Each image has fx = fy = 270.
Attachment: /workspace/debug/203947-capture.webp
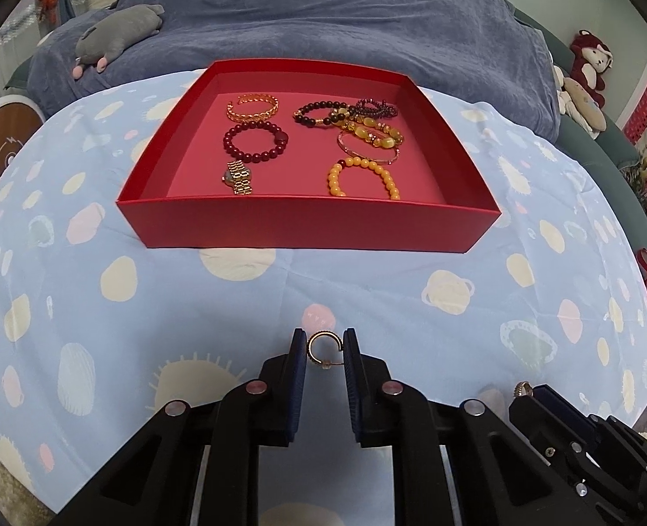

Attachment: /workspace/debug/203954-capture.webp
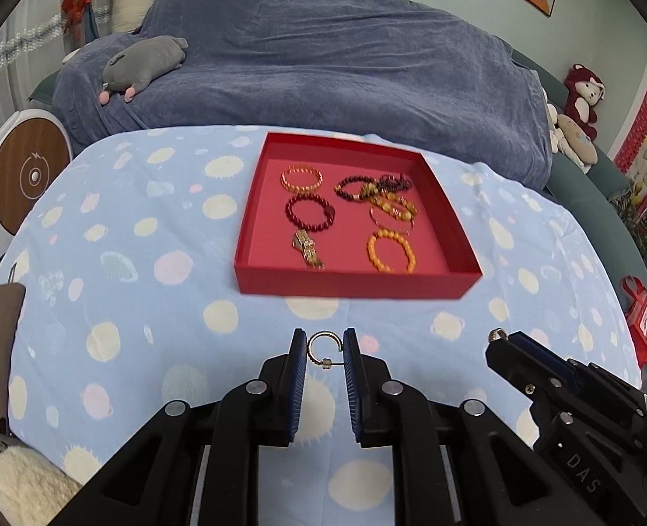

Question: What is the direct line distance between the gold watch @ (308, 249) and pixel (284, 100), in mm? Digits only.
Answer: 708

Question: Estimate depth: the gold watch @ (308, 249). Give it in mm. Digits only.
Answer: 285

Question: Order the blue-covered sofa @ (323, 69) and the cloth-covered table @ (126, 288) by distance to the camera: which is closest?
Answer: cloth-covered table

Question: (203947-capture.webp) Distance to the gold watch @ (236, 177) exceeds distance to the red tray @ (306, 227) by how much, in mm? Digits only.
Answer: 37

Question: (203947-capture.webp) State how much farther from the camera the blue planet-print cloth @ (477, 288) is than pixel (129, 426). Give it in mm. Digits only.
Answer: 74

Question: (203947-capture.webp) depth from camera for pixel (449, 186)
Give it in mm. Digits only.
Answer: 207

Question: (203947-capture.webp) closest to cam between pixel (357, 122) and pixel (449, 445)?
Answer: pixel (449, 445)

